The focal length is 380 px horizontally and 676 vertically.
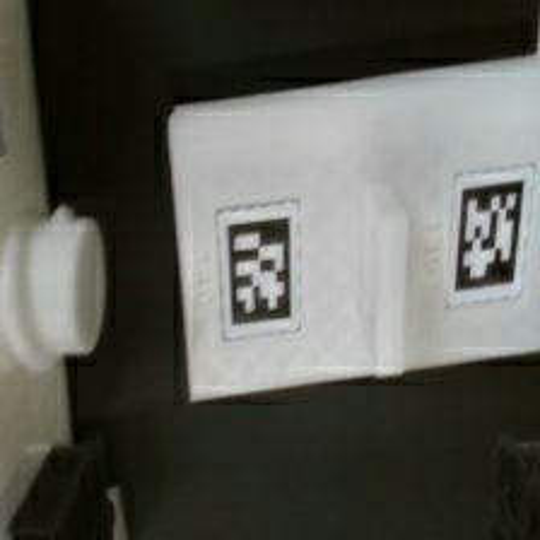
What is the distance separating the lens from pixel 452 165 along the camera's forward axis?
117 millimetres

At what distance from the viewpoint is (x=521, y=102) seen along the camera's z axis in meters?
0.11

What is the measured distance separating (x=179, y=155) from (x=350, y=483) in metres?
0.10

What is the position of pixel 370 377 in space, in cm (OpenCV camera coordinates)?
(3.7, 2.4, 14.7)

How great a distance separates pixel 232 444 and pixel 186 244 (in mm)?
55

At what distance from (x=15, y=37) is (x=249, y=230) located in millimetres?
76

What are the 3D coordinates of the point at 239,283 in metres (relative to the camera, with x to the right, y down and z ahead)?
(-0.011, 0.003, 0.122)

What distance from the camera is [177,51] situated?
0.391ft

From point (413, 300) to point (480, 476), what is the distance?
67 mm

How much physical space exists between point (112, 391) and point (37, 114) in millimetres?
59

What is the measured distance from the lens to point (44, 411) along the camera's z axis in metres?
0.13

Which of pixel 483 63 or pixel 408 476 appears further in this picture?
pixel 408 476

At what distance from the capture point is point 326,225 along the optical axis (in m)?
0.12

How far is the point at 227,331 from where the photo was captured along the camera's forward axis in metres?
0.12

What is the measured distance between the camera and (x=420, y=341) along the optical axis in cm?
12.8

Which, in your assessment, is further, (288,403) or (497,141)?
(288,403)

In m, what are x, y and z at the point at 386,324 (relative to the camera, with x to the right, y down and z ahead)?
(0.032, 0.009, 0.108)

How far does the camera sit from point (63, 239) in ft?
0.31

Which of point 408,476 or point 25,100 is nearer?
point 25,100

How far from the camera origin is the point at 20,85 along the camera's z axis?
0.374ft
